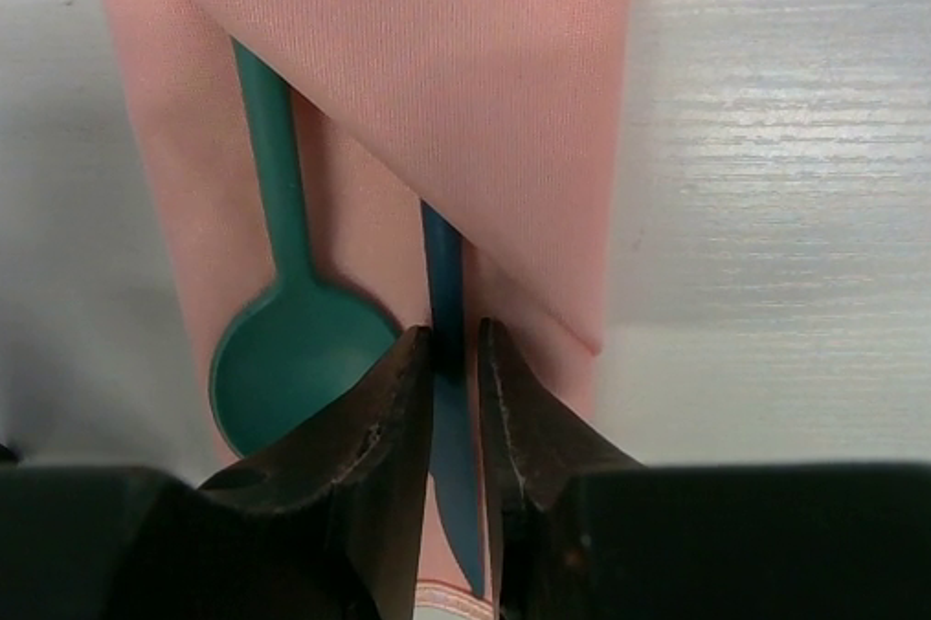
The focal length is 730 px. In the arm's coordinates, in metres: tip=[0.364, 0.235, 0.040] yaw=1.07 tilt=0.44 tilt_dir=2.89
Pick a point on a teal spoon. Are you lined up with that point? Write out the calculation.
Teal spoon: pixel (307, 338)
Going straight down, the gripper lands at: (455, 341)
Error right in the image ≈ -0.030 m
Error up in the image ≈ 0.001 m
Image right, in the arm's axes = (cos(yaw), sin(yaw)) = (cos(1.07), sin(1.07)) = (0.480, 0.877)
Image up, in the arm's axes = (-sin(yaw), cos(yaw)) = (-0.877, 0.480)
Move = error right × image right + error up × image up = -0.030 × (0.480, 0.877) + 0.001 × (-0.877, 0.480) = (-0.015, -0.026) m
Target = tip + move = (0.364, 0.235) + (-0.015, -0.026) = (0.349, 0.209) m
Length of the move = √((-0.015)² + (-0.026)²) = 0.030 m
Lined up (within 0.02 m)? 0.030 ≥ 0.02, so no
